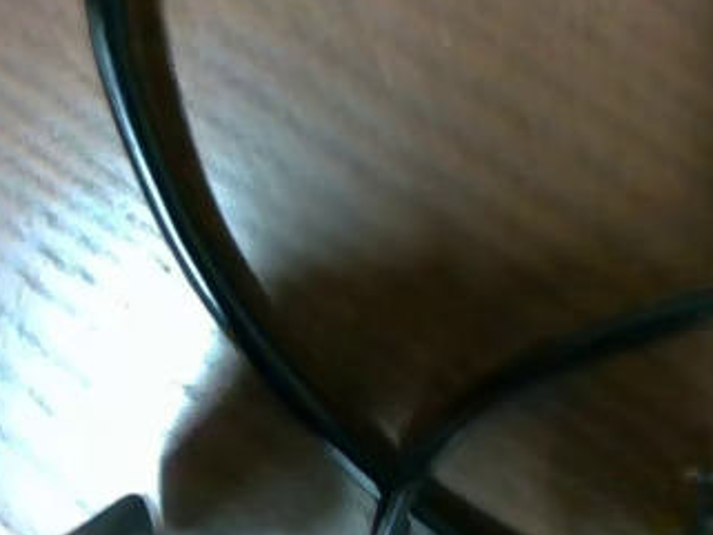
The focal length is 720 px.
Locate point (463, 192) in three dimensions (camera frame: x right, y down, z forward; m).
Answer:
(0.013, -0.009, 0.088)

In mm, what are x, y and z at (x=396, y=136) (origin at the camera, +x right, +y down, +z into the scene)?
(5, -16, 87)

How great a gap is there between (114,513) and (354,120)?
5.6cm

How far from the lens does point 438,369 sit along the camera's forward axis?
9.3 cm

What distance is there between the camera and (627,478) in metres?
0.09

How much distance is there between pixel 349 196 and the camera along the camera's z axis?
8.9cm

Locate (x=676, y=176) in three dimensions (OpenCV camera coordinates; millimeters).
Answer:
(38, -11, 84)

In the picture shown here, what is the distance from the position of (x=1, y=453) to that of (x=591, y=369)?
0.08 metres

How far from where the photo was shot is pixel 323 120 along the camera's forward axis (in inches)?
3.46

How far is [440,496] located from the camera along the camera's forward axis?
0.315 feet

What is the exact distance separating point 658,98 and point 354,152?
0.119 ft

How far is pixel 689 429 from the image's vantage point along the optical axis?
0.296 feet

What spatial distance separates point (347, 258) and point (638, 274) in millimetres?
36

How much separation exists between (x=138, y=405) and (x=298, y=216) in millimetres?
34

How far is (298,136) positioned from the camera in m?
0.09

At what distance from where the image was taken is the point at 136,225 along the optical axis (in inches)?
3.68

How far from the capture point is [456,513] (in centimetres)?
9.6

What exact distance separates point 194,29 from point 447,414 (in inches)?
2.23
